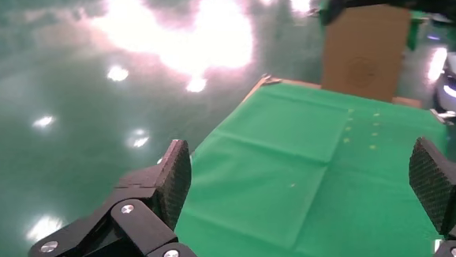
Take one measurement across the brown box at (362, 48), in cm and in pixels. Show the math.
Actual span ≈ 41.0 cm
Opposite edges: (324, 40), (402, 57)
Span in the image = √((402 - 324)² + (57 - 40)²) = 80 px
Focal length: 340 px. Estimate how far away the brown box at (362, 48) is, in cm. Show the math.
Depth = focal length · actual span / span in the image = 340 · 41.0 / 80 = 174.2 cm
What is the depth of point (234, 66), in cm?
312.9
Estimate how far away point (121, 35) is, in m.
3.514
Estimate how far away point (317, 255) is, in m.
0.639
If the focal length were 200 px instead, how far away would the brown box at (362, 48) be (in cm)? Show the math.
Depth = focal length · actual span / span in the image = 200 · 41.0 / 80 = 102.5 cm
